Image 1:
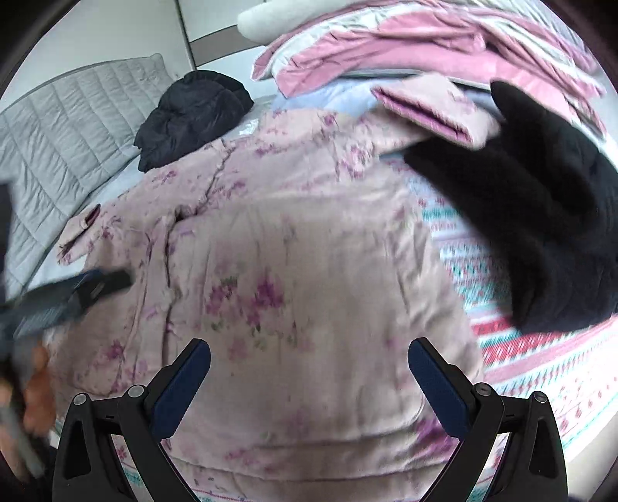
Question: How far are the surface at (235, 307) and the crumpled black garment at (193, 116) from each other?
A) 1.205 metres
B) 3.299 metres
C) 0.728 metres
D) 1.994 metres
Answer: C

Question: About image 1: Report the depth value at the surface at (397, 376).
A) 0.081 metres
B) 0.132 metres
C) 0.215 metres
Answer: B

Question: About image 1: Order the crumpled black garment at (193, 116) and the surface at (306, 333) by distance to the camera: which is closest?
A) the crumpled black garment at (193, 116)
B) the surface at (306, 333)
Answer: B

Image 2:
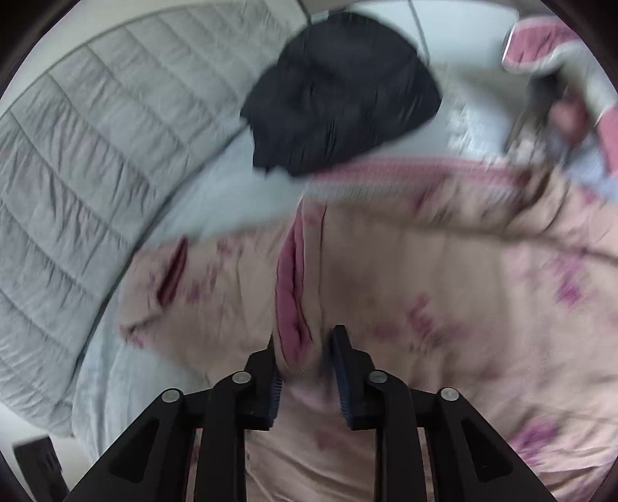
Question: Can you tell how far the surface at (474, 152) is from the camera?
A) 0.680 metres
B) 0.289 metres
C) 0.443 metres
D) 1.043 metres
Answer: B

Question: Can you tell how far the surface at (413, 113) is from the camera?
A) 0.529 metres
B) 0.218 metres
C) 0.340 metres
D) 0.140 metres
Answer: C

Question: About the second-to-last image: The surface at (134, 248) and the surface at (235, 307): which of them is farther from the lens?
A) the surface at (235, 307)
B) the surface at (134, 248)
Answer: B

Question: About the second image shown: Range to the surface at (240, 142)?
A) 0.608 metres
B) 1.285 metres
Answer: A

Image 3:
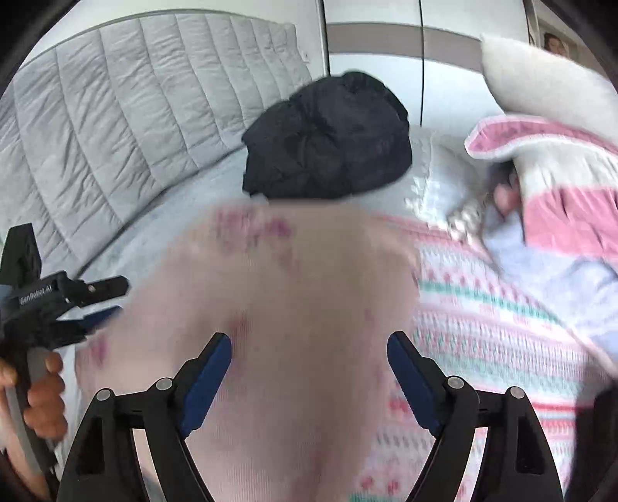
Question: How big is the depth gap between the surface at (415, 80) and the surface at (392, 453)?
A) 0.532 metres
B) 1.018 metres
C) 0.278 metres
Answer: B

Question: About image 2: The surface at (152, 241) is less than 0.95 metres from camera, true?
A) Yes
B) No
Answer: A

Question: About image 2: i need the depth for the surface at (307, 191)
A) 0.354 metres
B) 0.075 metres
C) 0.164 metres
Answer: A

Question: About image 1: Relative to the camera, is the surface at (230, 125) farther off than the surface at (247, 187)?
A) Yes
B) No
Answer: A

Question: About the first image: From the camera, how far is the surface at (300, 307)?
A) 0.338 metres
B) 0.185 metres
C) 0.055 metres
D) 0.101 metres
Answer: B

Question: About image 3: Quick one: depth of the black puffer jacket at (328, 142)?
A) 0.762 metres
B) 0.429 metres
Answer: B

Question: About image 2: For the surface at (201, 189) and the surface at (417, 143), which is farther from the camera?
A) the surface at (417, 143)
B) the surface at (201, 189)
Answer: B

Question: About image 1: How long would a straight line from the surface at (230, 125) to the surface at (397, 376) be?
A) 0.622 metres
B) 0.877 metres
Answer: B

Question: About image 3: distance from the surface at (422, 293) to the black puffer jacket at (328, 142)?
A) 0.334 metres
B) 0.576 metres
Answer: A

